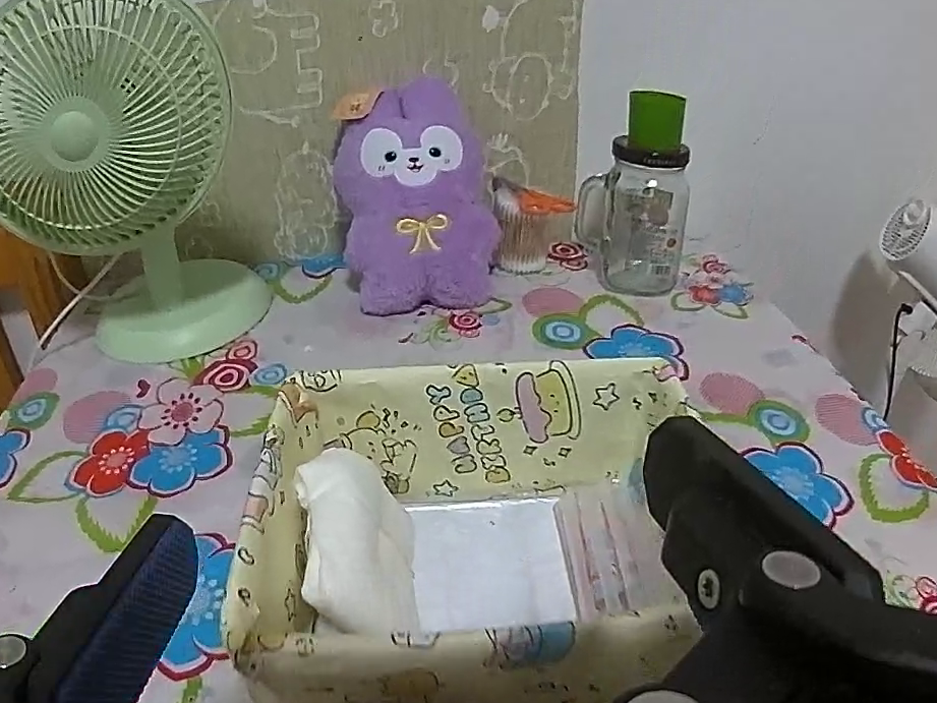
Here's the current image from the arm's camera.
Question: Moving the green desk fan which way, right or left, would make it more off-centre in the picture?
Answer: left

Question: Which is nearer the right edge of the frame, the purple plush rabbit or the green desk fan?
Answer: the purple plush rabbit

